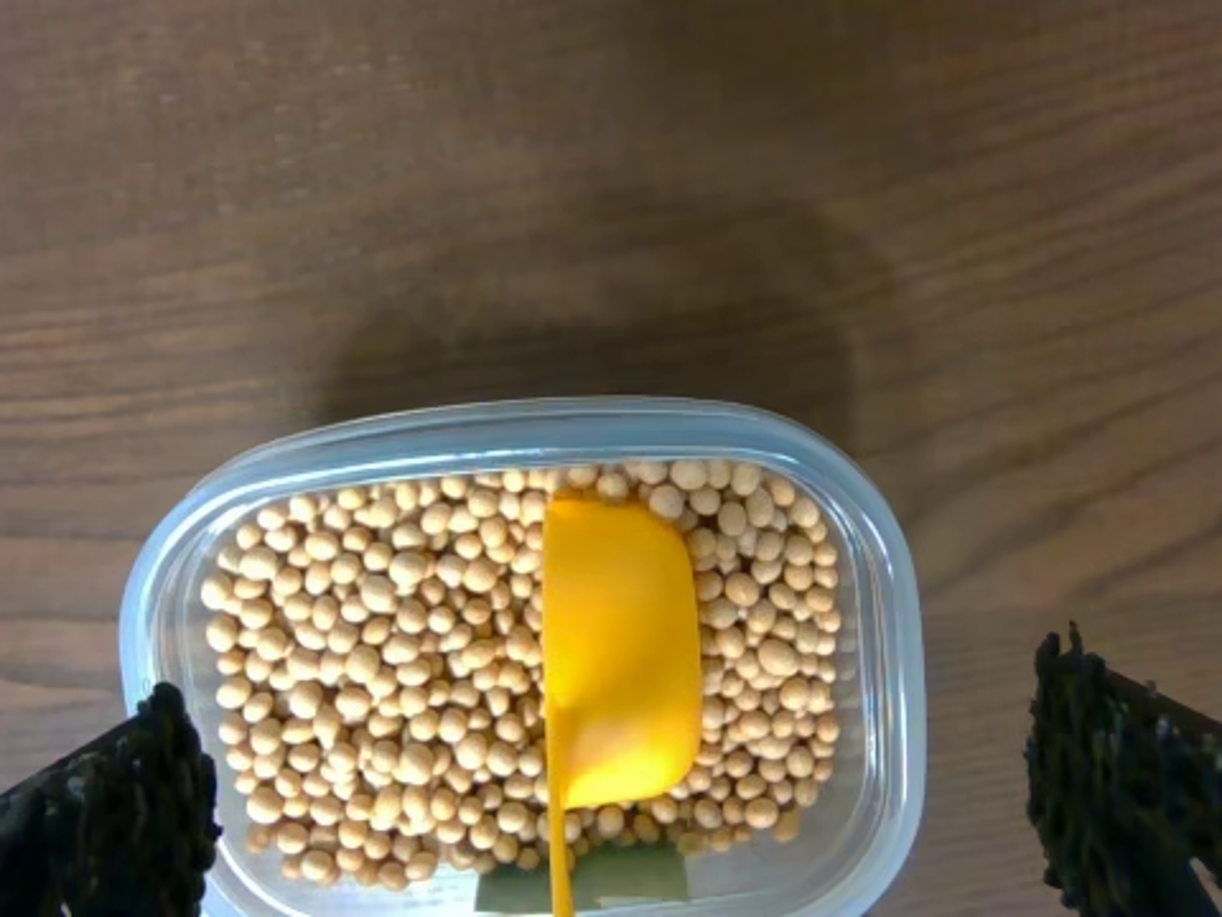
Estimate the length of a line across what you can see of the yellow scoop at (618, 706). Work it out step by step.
Actual size ≈ 3.1 cm
Opposite edges: (546, 706), (698, 706)
Size in the image = 698 - 546 = 152 px
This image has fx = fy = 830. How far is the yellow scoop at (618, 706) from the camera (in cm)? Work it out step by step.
Depth = focal length * actual size / size in the image = 830 * 3.1 / 152 = 16.9 cm
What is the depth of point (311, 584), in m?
0.177
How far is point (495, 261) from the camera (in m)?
0.225
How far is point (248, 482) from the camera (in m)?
0.163
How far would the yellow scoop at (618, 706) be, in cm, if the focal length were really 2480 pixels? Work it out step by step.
Depth = focal length * actual size / size in the image = 2480 * 3.1 / 152 = 50.6 cm
